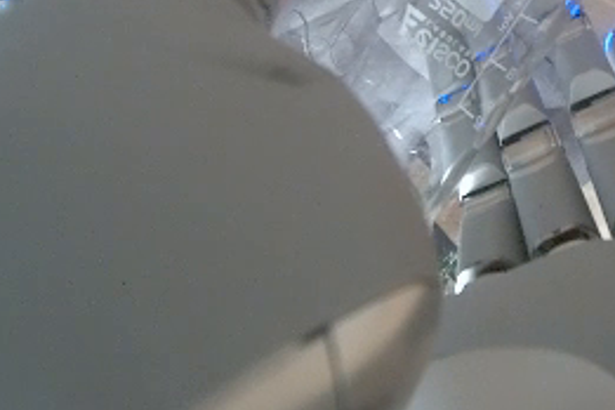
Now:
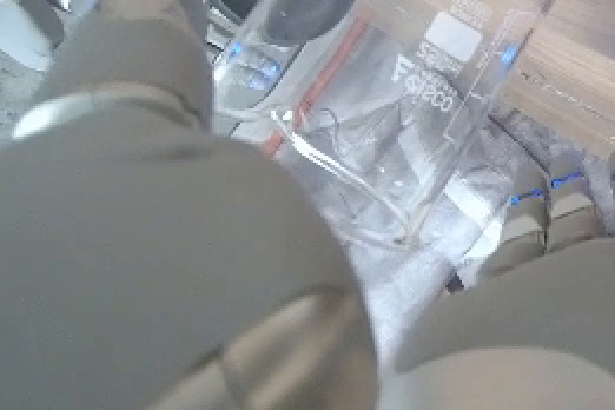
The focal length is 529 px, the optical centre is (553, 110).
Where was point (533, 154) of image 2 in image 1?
hidden
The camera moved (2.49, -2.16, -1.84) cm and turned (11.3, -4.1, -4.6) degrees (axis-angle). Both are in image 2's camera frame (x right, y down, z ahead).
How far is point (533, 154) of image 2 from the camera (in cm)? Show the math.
Same point in image 1: hidden, so can't triangulate
Depth: about 71.1 cm
